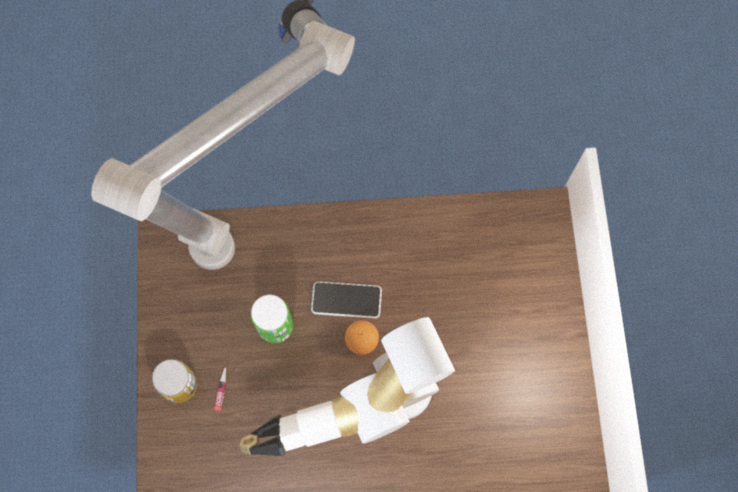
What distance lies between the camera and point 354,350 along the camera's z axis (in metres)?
1.948

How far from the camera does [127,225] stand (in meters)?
2.921

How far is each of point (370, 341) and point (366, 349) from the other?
1.9 cm

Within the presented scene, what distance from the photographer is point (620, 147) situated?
2.999m

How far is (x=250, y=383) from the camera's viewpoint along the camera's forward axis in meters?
1.973

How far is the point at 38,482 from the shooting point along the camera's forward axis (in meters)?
2.692

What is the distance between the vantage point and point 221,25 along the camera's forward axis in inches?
123.15

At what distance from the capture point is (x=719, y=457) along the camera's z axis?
271.3 centimetres

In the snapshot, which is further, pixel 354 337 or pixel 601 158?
pixel 601 158

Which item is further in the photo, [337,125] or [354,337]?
[337,125]

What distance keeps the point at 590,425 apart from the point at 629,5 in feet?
5.693

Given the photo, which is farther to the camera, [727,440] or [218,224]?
[727,440]

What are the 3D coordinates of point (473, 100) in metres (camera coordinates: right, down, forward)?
(0.341, -0.473, 3.048)

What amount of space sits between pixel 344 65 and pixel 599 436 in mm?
921

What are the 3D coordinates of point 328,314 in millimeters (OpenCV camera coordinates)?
(-87, 146, 2010)

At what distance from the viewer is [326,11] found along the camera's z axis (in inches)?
123.80

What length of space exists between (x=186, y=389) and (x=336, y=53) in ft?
2.416
